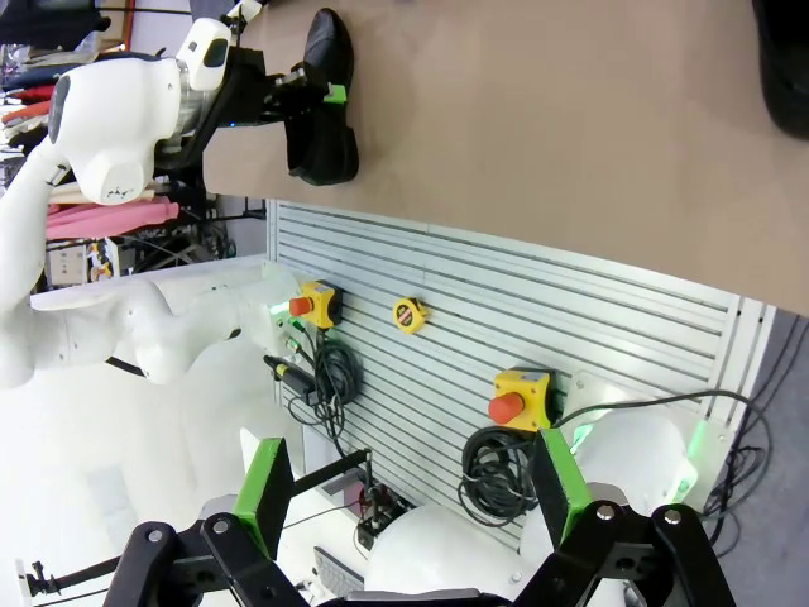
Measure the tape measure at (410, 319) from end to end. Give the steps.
True span: about 5.9 cm
Opposite edges: (410, 299), (410, 333)
Apparent span = 333 - 299 = 34 px
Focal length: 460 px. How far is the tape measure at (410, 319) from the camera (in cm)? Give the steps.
Depth = focal length * true span / apparent span = 460 * 5.9 / 34 = 79.8 cm
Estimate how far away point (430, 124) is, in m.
0.527
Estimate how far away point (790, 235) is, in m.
0.284
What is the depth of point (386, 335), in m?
0.877
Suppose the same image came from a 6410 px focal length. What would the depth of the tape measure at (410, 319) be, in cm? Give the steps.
Depth = focal length * true span / apparent span = 6410 * 5.9 / 34 = 1112.3 cm
